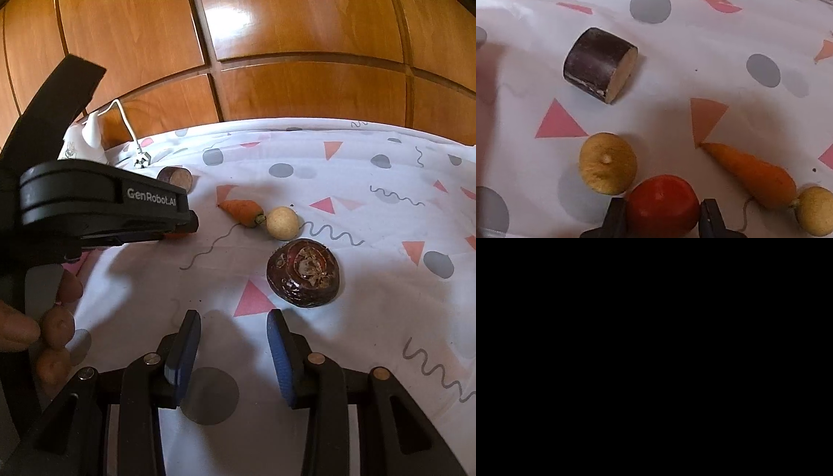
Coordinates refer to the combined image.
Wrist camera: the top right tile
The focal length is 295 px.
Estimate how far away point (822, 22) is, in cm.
29.1
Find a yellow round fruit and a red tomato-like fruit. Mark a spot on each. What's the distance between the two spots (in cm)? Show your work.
Yellow round fruit: at (608, 162), depth ≈ 11.7 cm
Red tomato-like fruit: at (662, 202), depth ≈ 10.9 cm
Offset across the image ≈ 2.6 cm
Depth offset = 11.7 − 10.9 = 0.8 cm
Total distance = √(offset across the image² + depth offset²) = √(2.6² + 0.8²) = 2.7 cm
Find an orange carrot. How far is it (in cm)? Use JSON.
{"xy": [753, 173], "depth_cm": 14.6}
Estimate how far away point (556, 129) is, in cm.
14.2
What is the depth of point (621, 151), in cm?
12.2
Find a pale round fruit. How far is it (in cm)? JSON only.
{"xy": [819, 210], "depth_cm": 13.6}
